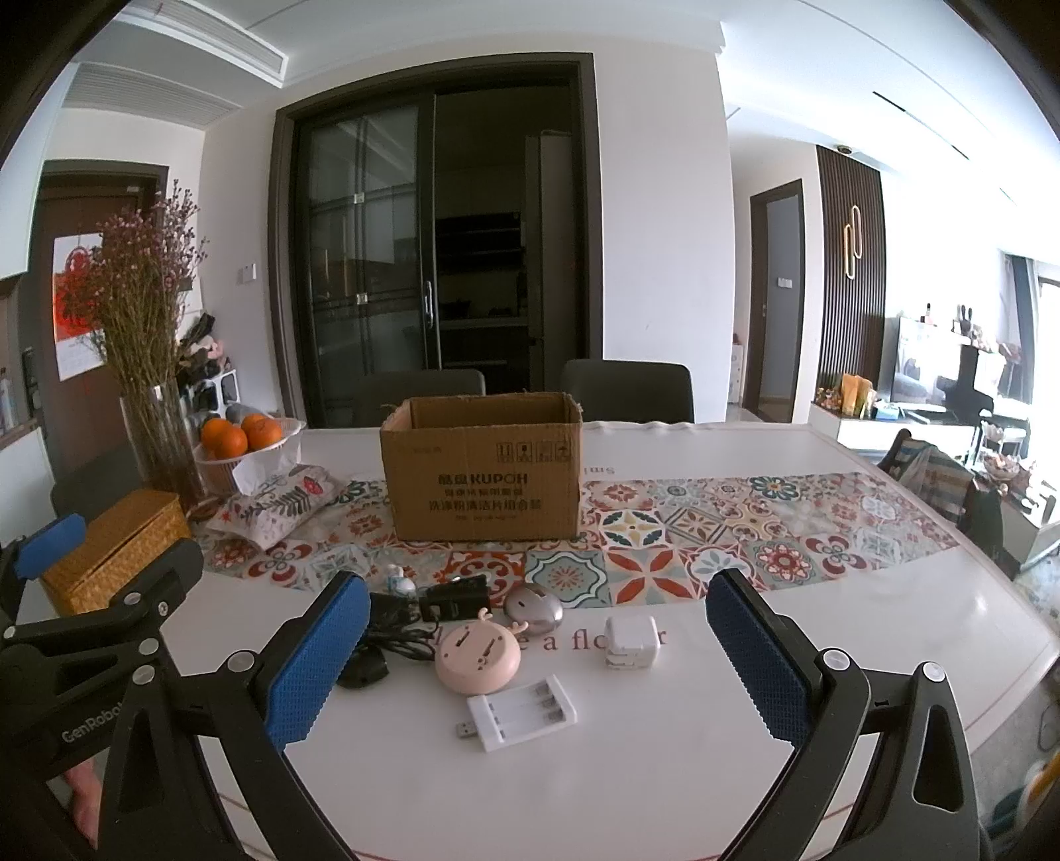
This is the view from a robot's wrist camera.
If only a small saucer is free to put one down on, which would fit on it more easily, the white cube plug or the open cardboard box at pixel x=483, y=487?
the white cube plug
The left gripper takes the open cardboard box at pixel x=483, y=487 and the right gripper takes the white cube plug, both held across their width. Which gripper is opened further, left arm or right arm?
left arm
